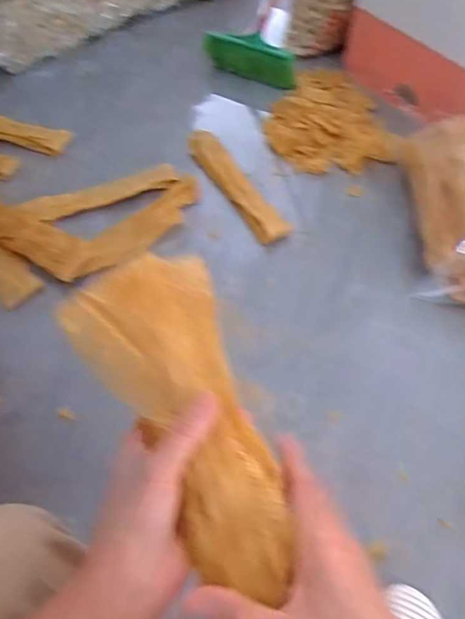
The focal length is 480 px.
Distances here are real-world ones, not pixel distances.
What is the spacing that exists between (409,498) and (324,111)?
872 mm

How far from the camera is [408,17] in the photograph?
114.4 centimetres

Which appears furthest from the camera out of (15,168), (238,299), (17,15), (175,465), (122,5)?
(122,5)

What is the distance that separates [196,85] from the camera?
1472 millimetres

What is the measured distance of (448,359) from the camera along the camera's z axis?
85.9cm

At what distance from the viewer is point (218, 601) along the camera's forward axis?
0.26 meters

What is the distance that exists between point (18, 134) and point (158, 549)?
1.07m

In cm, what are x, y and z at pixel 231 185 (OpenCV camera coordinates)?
(-0.2, -26.8, 103.8)

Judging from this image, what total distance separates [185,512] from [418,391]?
653mm

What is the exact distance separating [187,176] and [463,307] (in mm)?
627

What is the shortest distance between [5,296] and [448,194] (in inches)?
33.63

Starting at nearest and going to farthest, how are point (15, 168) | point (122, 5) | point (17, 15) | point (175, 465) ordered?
1. point (175, 465)
2. point (15, 168)
3. point (17, 15)
4. point (122, 5)

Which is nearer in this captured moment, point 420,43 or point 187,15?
point 420,43

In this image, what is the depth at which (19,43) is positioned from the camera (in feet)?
3.97

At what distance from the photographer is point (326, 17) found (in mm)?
1256

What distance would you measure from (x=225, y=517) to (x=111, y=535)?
65 millimetres

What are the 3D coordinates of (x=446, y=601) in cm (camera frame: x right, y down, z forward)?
(28.7, 39.2, 66.9)

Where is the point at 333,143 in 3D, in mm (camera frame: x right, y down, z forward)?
(235, -390, 1132)

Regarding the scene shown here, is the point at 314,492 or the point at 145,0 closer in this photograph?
the point at 314,492

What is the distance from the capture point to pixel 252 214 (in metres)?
1.00

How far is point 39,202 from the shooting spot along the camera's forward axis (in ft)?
3.06

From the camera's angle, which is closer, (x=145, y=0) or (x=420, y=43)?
(x=420, y=43)

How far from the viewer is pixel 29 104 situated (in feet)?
3.50
